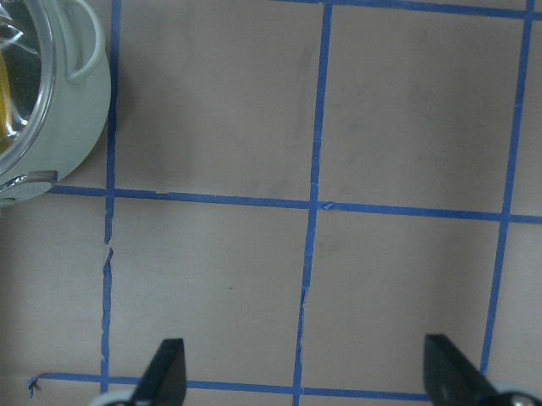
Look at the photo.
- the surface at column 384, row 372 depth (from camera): 50.7 centimetres
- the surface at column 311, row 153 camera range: 47.2 centimetres
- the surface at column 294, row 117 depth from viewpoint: 46.7 centimetres
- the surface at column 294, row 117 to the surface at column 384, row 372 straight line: 34.5 centimetres
